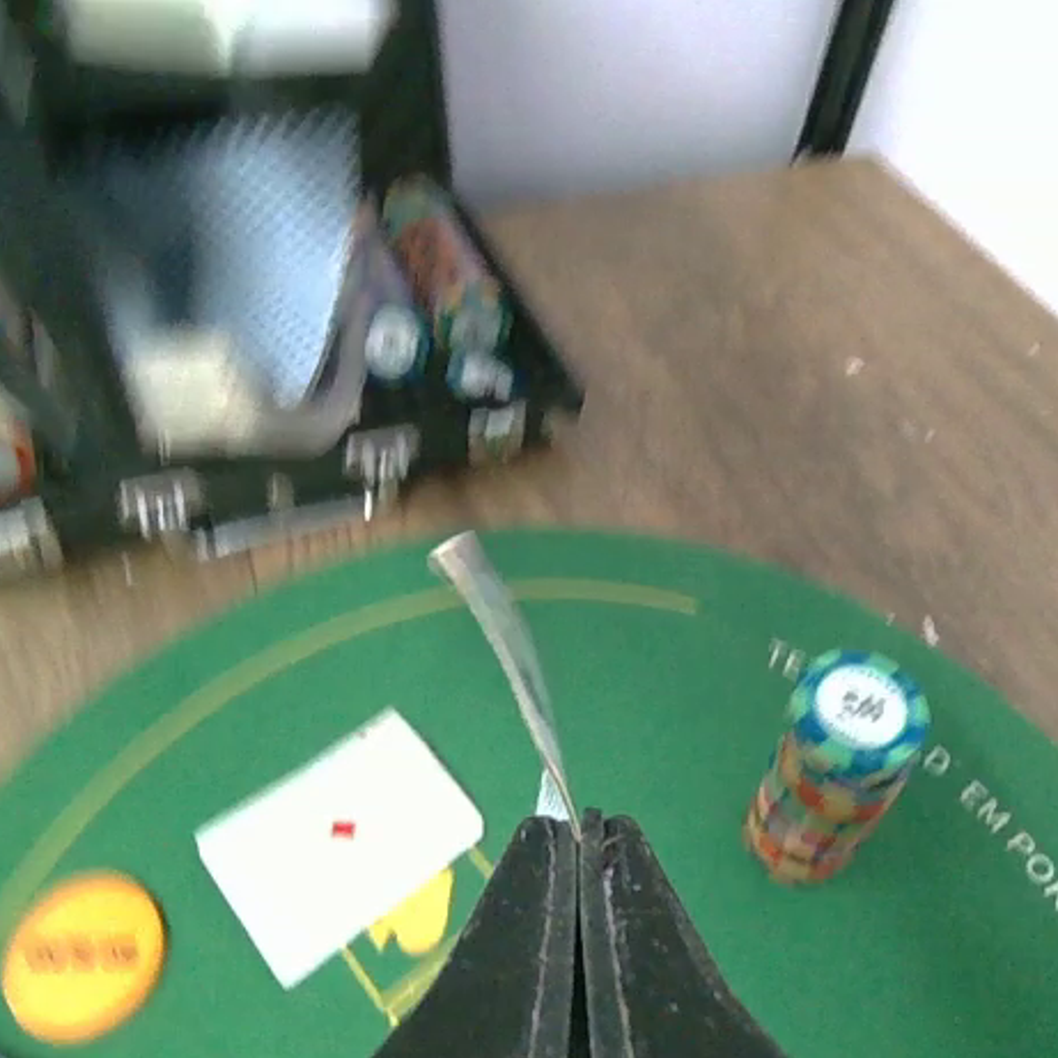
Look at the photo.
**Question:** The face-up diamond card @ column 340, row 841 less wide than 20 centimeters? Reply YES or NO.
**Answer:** YES

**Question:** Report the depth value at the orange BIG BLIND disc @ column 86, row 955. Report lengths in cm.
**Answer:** 29.2 centimeters

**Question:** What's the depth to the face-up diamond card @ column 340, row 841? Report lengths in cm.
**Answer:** 32.6 centimeters

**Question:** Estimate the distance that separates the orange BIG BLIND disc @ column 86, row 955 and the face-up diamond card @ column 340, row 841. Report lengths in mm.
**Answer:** 88 millimeters

